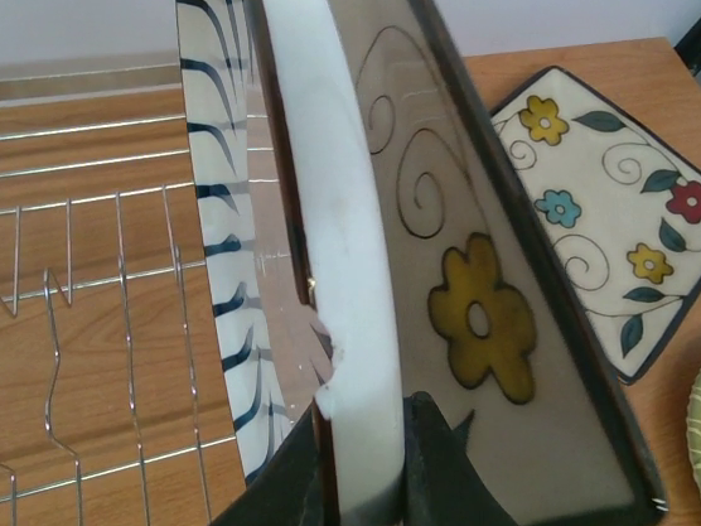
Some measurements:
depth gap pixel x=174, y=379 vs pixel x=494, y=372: 17.3 centimeters
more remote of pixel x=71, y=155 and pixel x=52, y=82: pixel x=71, y=155
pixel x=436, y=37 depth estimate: 14.1 centimeters
